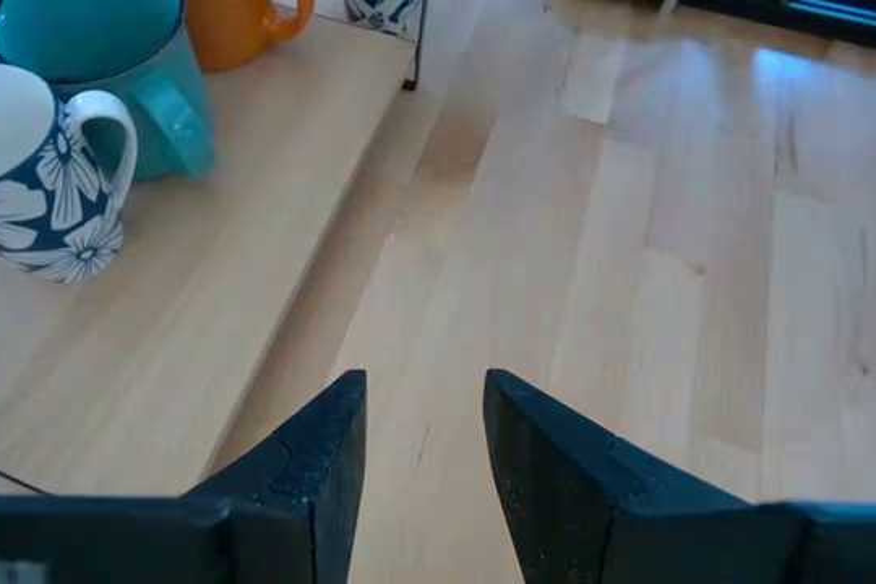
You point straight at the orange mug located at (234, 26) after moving 11.2 centimeters left and 11.0 centimeters up.
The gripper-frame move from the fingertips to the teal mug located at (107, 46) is 19.1 centimeters left, 9.5 centimeters up and 29.0 centimeters forward.
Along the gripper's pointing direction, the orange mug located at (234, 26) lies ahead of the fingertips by 32.3 centimeters.
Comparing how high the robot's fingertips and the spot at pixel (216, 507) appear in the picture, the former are higher.
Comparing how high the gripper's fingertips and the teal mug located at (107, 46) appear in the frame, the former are lower.
